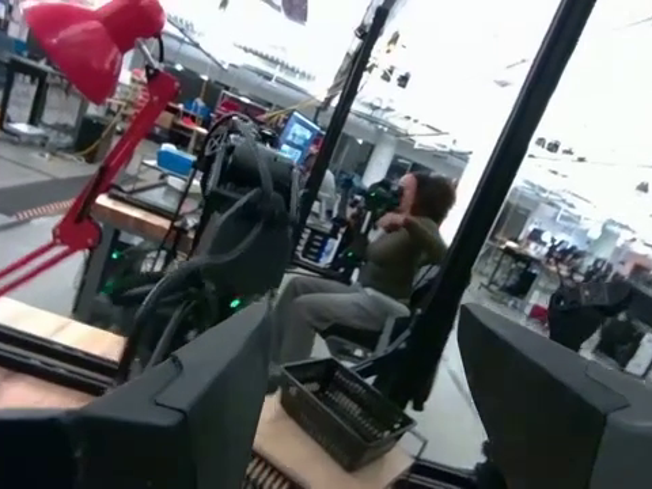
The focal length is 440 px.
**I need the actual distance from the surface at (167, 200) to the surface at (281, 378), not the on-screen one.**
I get 165.2 cm.

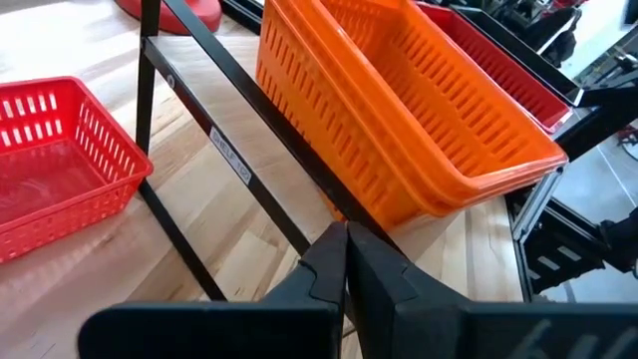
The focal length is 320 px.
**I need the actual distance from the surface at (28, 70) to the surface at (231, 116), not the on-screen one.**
I get 28.4 cm.

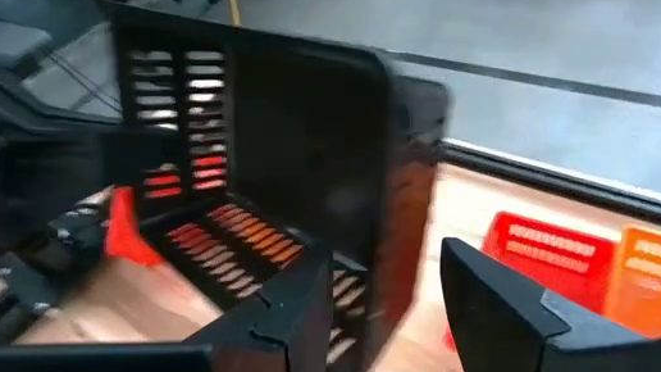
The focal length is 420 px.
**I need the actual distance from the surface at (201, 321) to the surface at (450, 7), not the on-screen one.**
I get 265.0 cm.

